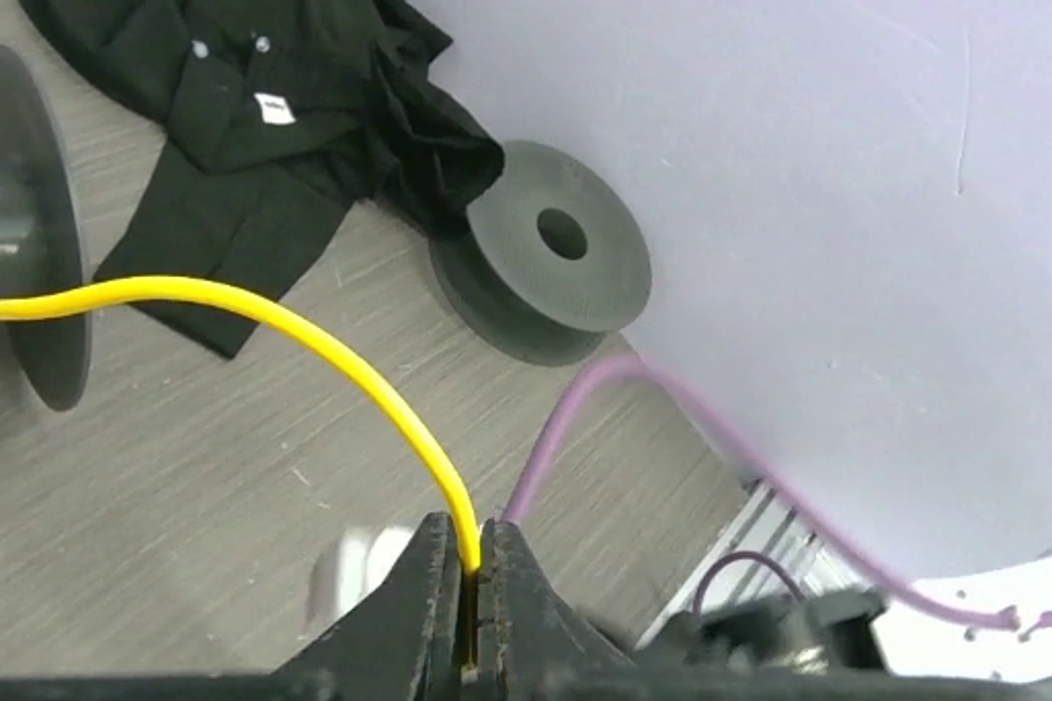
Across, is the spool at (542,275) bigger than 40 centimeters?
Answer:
no
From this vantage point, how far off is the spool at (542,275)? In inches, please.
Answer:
29.6
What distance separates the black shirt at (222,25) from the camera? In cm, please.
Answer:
71.5
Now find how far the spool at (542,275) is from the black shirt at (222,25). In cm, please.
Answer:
33.0
